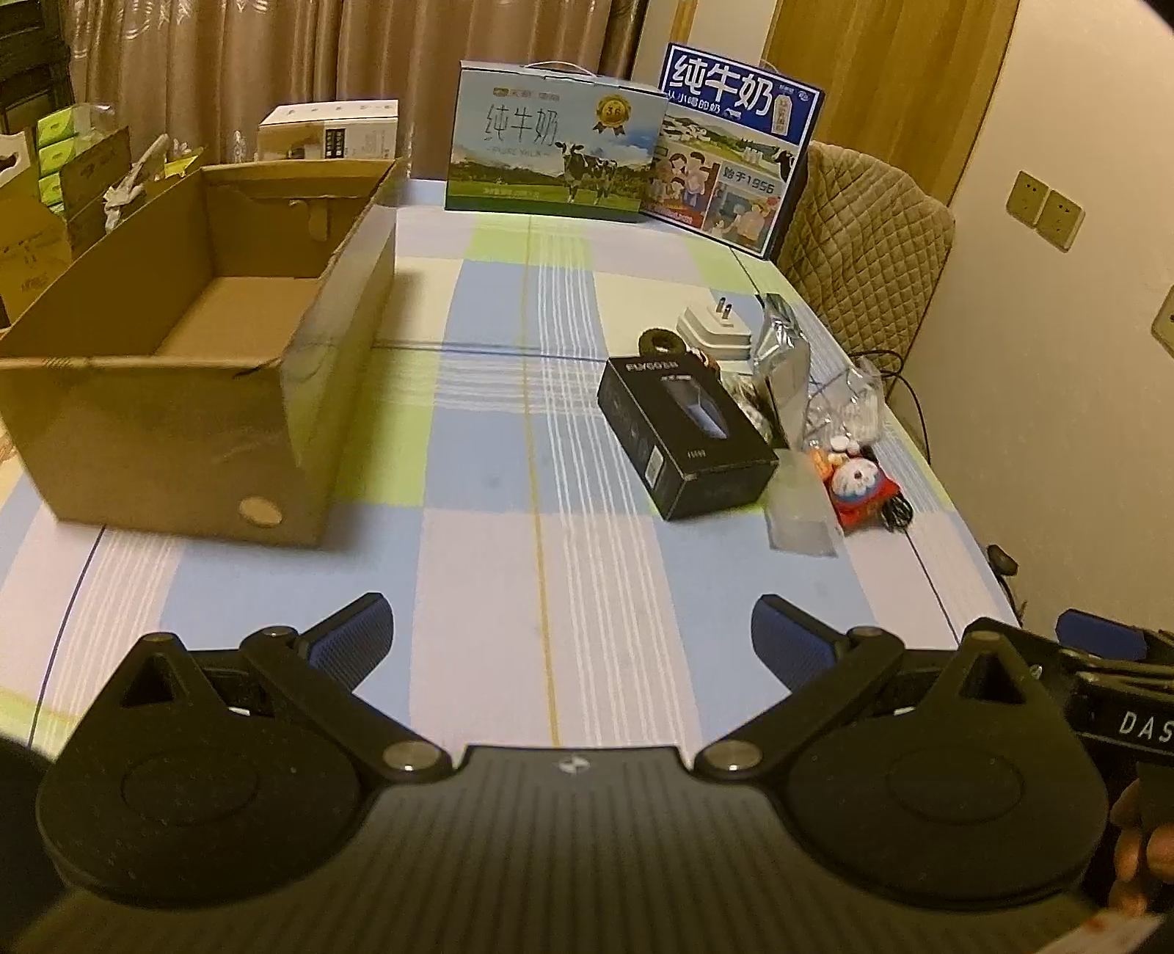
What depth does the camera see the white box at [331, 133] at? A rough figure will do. 539 mm.
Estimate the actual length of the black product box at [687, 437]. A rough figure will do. 138 mm.
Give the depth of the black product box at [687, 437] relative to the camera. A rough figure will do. 352 mm.
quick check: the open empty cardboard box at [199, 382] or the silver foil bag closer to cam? The open empty cardboard box.
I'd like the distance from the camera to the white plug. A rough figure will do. 502 mm.
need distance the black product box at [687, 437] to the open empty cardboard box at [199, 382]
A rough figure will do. 284 mm.
